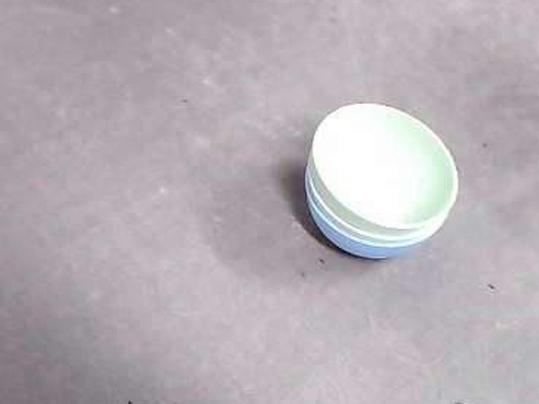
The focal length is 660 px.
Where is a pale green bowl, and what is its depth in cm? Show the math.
Location: (383, 171)
Endpoints: (317, 127), (447, 214)
Apparent span = sqrt((447 - 317)^2 + (214 - 127)^2) = 156 px
Real span ≈ 14.5 cm
Distance from the camera = focal length * real span / apparent span = 660 * 14.5 / 156 = 61.3 cm
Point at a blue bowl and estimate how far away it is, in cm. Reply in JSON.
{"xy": [348, 242], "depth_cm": 61.1}
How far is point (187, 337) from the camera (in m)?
0.568
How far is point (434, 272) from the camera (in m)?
0.643
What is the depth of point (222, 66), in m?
0.752
